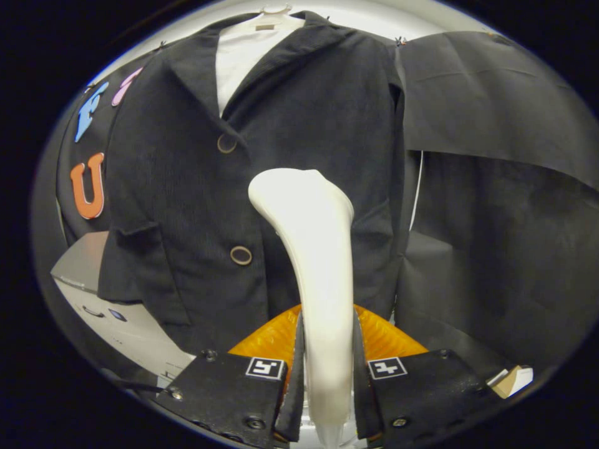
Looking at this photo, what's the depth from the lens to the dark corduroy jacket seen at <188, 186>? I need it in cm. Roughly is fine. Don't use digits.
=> Nineteen centimetres.
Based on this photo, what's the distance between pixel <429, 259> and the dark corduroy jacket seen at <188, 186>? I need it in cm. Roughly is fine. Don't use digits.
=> Eighty-five centimetres.
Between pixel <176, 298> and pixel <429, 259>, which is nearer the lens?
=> Pixel <176, 298>.
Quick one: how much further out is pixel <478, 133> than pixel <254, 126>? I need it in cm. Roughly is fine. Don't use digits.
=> Fifteen centimetres.
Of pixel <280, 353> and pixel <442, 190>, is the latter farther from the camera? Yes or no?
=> Yes.
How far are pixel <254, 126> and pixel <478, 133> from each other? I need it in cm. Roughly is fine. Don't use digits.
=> Sixty centimetres.
